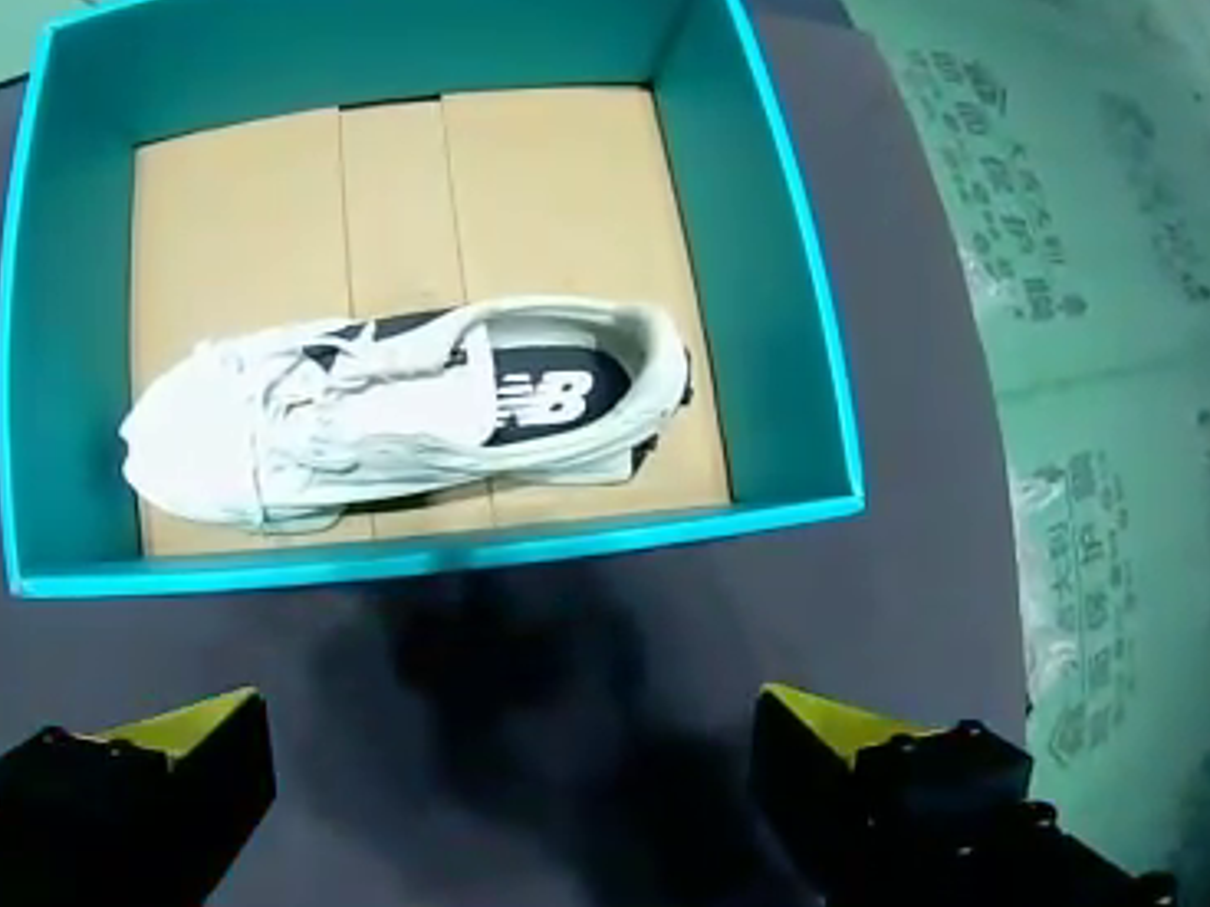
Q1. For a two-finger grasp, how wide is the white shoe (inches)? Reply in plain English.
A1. The white shoe: about 2.9 inches.

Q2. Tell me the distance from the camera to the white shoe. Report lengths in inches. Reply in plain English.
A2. It's about 11.5 inches away.

